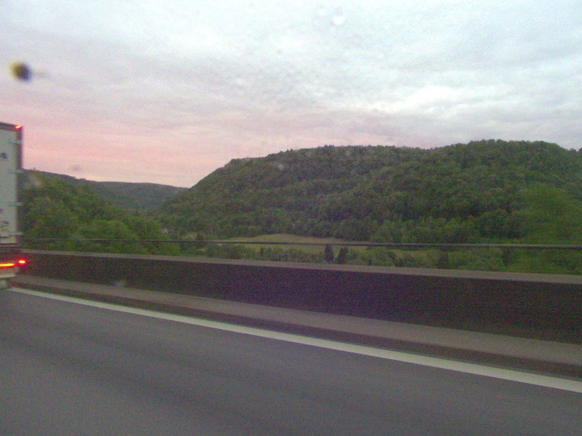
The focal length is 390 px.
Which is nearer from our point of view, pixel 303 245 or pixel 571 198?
pixel 303 245

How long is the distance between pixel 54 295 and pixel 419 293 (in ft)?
28.0

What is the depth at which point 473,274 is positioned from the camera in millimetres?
5194

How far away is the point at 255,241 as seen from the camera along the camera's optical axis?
7314 mm

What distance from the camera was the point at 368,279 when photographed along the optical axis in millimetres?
5753

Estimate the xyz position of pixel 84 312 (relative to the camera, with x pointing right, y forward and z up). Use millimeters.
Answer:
(-3881, 7470, -1717)

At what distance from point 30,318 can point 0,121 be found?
4.39 meters

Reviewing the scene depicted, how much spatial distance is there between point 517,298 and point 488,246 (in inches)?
28.9

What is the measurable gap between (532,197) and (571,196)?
259 cm

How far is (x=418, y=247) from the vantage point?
17.9 ft

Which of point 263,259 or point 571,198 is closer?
point 263,259

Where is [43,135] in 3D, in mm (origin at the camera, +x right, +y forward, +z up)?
(-5776, 9416, 1852)

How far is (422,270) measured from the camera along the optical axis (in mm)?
5659

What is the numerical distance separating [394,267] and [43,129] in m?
8.45

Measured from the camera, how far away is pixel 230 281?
7.43 m

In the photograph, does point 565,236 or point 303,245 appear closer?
point 303,245

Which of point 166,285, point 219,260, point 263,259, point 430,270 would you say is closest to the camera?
point 430,270

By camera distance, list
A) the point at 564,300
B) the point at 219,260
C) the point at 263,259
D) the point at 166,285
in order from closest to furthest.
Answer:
the point at 564,300 < the point at 263,259 < the point at 219,260 < the point at 166,285

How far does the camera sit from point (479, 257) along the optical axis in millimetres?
5031

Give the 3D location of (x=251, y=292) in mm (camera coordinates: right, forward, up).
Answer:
(-726, 7116, -1312)

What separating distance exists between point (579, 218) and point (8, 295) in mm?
33584

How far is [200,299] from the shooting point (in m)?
7.76

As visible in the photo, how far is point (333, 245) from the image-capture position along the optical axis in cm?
630
